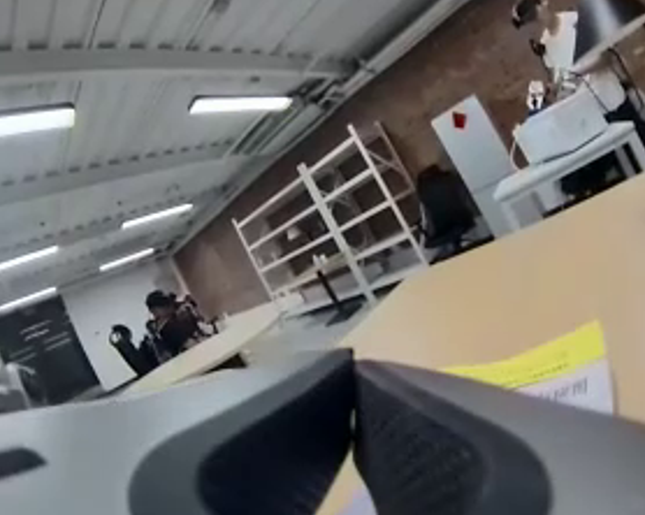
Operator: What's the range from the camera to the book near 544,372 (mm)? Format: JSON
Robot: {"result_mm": 263}
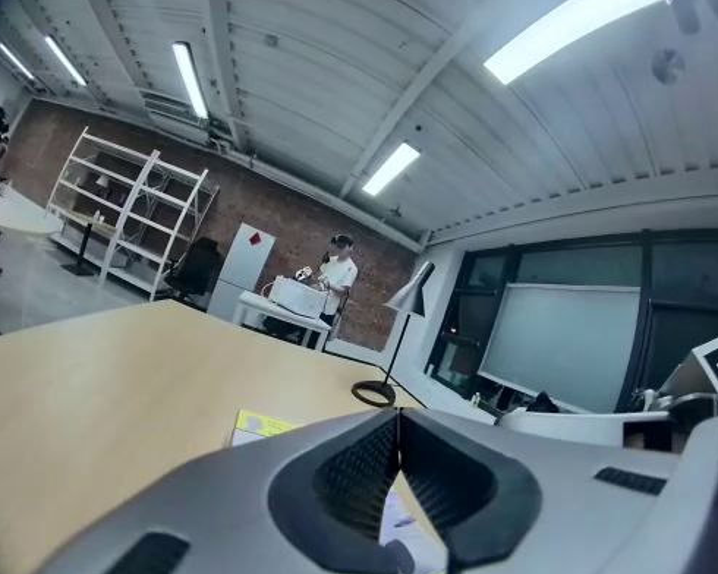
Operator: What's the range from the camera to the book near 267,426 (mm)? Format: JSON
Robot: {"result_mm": 261}
